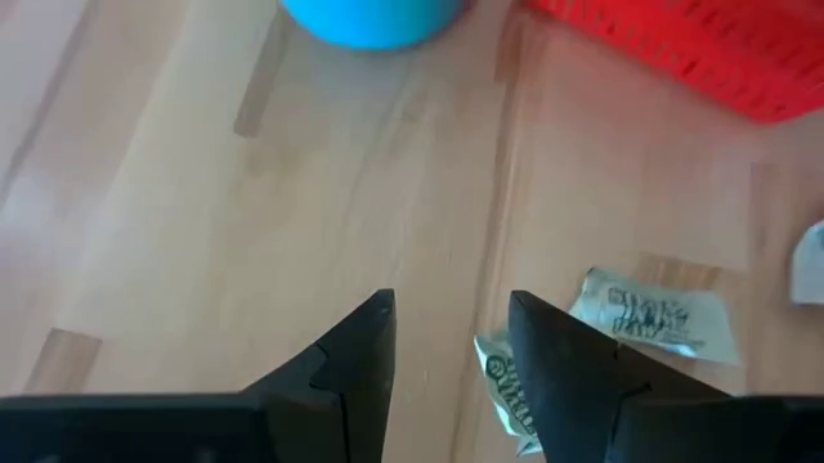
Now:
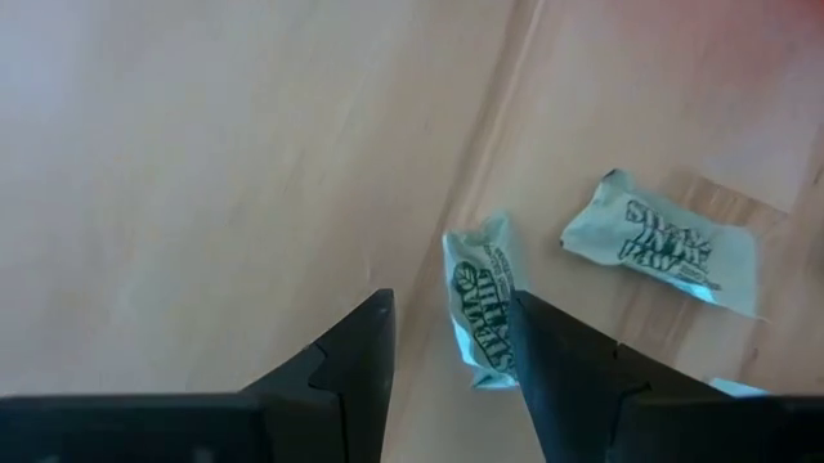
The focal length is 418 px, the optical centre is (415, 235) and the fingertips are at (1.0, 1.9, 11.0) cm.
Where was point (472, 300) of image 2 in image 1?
[505, 383]
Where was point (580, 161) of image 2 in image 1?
[566, 264]
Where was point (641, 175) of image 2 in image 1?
[617, 266]
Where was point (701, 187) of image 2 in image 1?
[668, 265]
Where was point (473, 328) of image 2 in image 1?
[510, 406]
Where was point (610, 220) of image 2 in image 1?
[599, 305]
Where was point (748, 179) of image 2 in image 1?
[704, 253]
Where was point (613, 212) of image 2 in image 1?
[599, 299]
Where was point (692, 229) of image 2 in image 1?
[666, 300]
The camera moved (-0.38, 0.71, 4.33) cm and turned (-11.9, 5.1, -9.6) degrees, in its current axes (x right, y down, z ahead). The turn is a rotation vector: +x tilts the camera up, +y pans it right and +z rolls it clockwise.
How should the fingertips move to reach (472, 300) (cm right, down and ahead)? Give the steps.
Same point in image 1: (505, 383)
Lens distortion: small
With the camera's turn undone = (505, 383) rotated by (11.9, -5.1, 9.6) degrees = (446, 299)
Parallax in x = 446 - 472 = -26 px
Pixels from centre = 446 - 415 = 31 px
Depth = (focal length * move right - pixels from centre * move ahead) / parallax = (418 * (-0.38) - 31 * 4.33) / (-26) = (-158.84 - 134.23) / (-26) = -293.07 / (-26) = 11.3 cm
Right of the camera = (x - centre x) * depth / focal length = (472 - 415) * 11.3 / 418 = 1.5 cm
Down from the camera = (y - centre y) * depth / focal length = (300 - 235) * 11.3 / 418 = 1.8 cm
Offset = (right, down, depth) - fingertips = (1.5, 1.8, 11.3) - (1.0, 1.9, 11.0) = (0.5, -0.1, 0.3) cm
If I closed now, would that point be between the fingertips? yes
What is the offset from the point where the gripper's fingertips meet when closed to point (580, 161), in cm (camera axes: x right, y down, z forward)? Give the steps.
Same point in image 1: (566, 264)
Lens distortion: small
With the camera's turn undone = (566, 264) rotated by (11.9, -5.1, 9.6) degrees = (526, 199)
Parallax in x = 526 - 580 = -54 px
Pixels from centre = 526 - 415 = 111 px
Depth = (focal length * move right - pixels from centre * move ahead) / parallax = (418 * (-0.38) - 111 * 4.33) / (-54) = (-158.84 - 480.63) / (-54) = -639.47 / (-54) = 11.8 cm
Right of the camera = (x - centre x) * depth / focal length = (580 - 415) * 11.8 / 418 = 4.7 cm
Down from the camera = (y - centre y) * depth / focal length = (161 - 235) * 11.8 / 418 = -2.1 cm
Offset = (right, down, depth) - fingertips = (4.7, -2.1, 11.8) - (1.0, 1.9, 11.0) = (3.7, -4.0, 0.8) cm
If I closed now, would that point be between the fingertips? no
